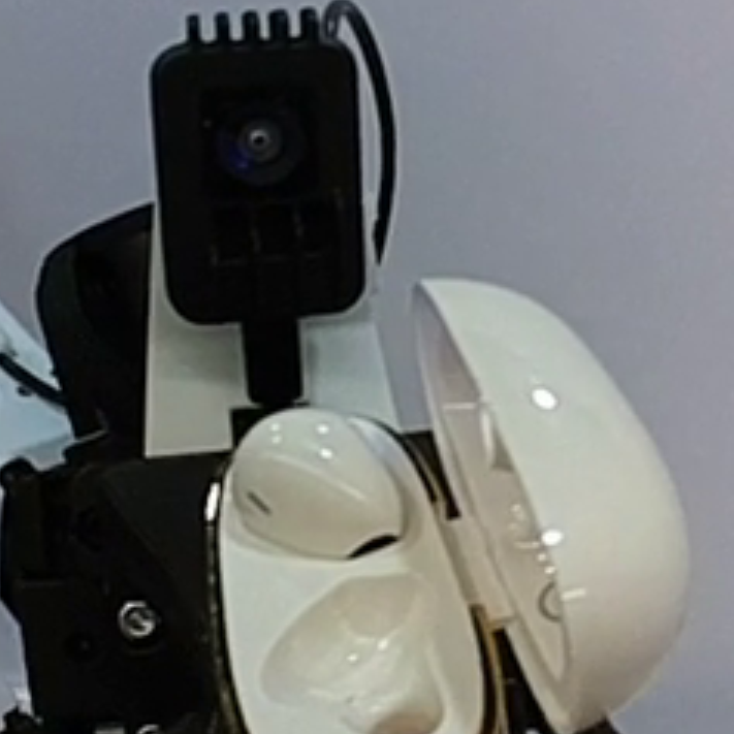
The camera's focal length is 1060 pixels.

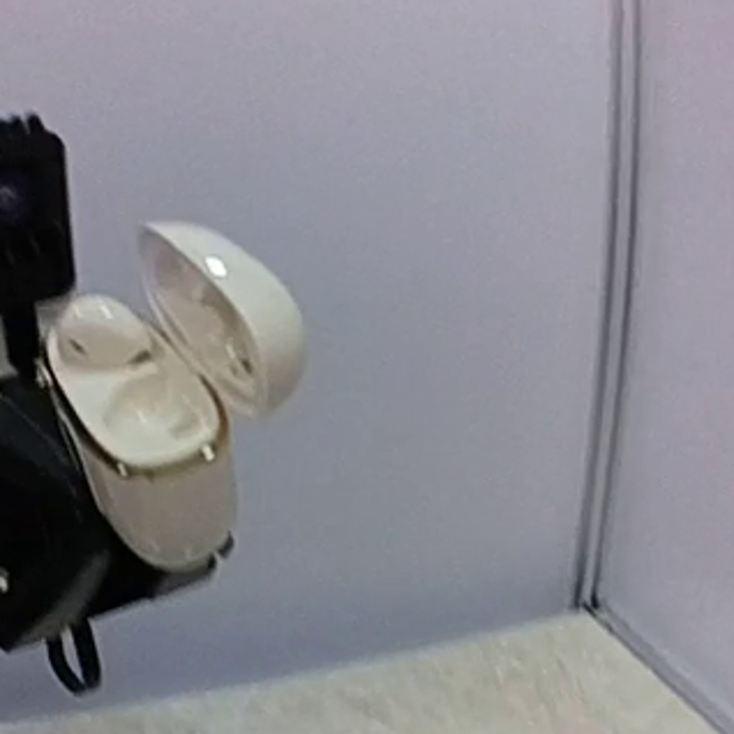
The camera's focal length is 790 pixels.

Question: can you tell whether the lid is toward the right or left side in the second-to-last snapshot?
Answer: Right

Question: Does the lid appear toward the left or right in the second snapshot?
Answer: Left

